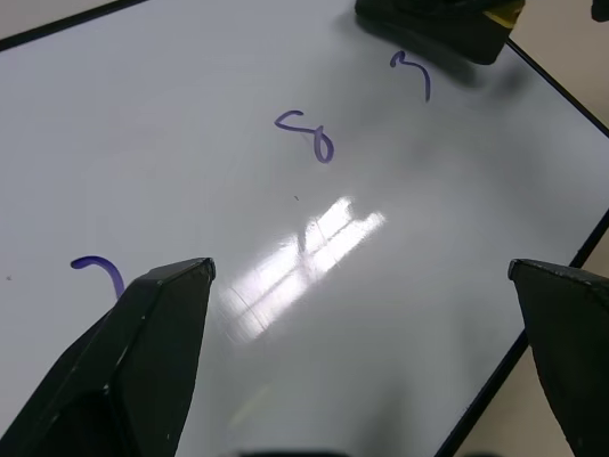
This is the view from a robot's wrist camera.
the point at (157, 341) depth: 7.4 centimeters
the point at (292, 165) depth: 18.5 centimeters
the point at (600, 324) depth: 7.1 centimeters
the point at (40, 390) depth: 6.1 centimeters
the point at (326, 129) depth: 19.6 centimeters
